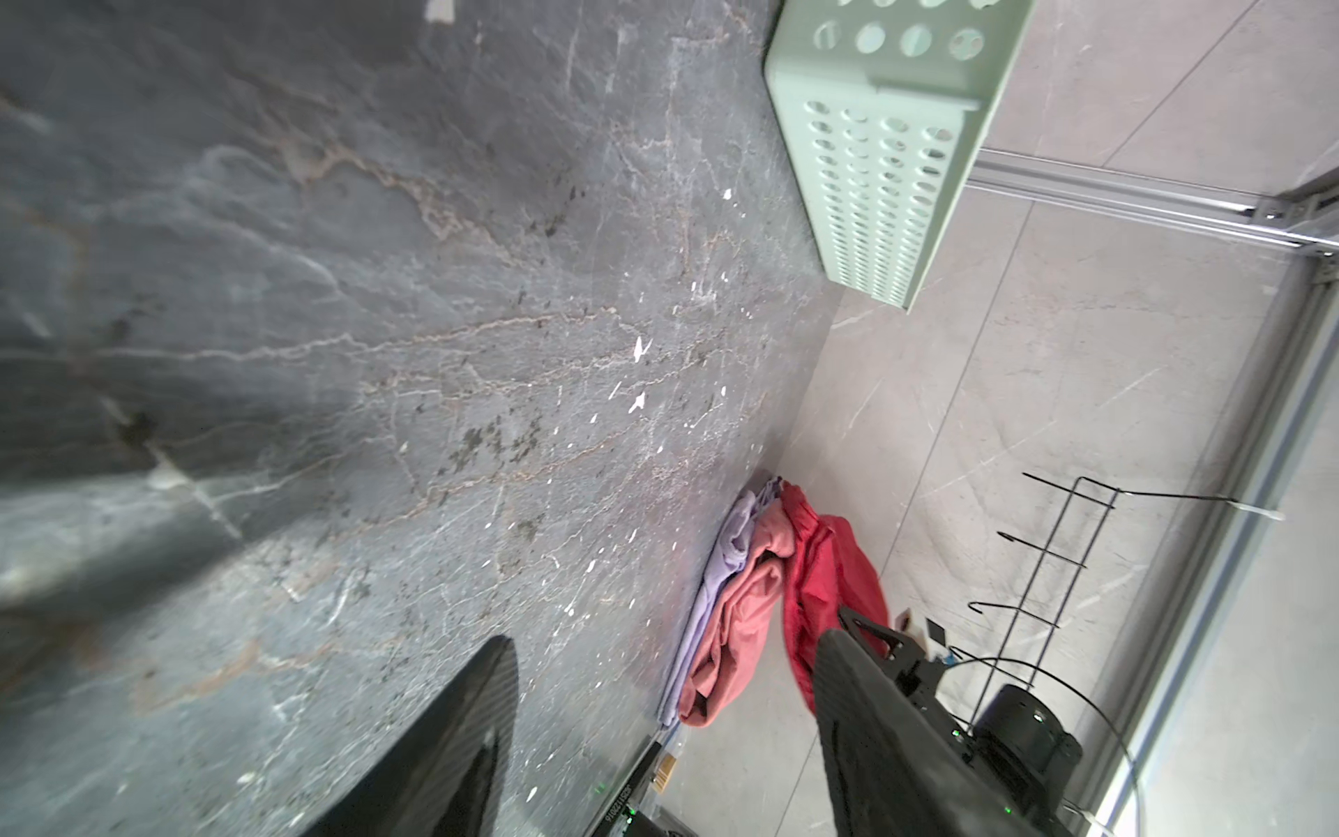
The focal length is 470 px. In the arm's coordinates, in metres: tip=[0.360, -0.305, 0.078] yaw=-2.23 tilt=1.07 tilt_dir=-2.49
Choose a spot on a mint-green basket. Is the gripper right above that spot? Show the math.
Mint-green basket: pixel (886, 74)
Spot straight below the gripper: (442, 531)
Offset right in the image ≈ 0.164 m
Offset up in the image ≈ 0.077 m
Image right, in the arm's axes = (cos(yaw), sin(yaw)) = (cos(-2.23), sin(-2.23)) = (-0.612, -0.790)
Image up, in the arm's axes = (-sin(yaw), cos(yaw)) = (0.790, -0.612)
Move = offset right * image right + offset up * image up = 0.164 * (-0.612, -0.790) + 0.077 * (0.790, -0.612) = (-0.040, -0.177) m
Target = tip + move = (0.360, -0.305) + (-0.040, -0.177) = (0.320, -0.482) m
Distance to move = sqrt((-0.040)^2 + (-0.177)^2) = 0.181 m
Lined up (within 0.02 m)? 0.181 >= 0.02, so no
